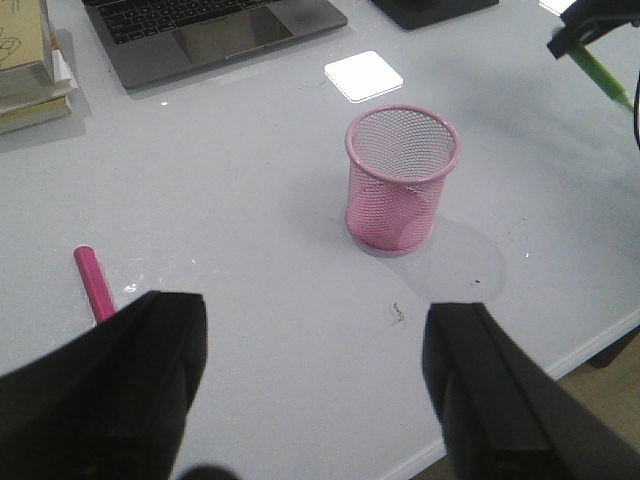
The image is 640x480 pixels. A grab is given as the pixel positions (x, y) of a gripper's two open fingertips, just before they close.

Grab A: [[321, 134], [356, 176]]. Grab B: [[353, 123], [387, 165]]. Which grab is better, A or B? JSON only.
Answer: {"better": "B", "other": "finger_hits_object"}

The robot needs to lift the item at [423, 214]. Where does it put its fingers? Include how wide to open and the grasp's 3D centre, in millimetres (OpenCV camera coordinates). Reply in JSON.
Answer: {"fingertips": [[333, 177], [443, 208]], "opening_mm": 90, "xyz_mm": [52, -19, 382]}

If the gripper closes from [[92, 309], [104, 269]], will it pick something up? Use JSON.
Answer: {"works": false, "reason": "too_narrow"}

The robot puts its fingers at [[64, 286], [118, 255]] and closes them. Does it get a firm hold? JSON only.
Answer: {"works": true}

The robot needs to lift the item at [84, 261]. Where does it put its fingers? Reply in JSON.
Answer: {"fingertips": [[74, 296], [119, 276]]}

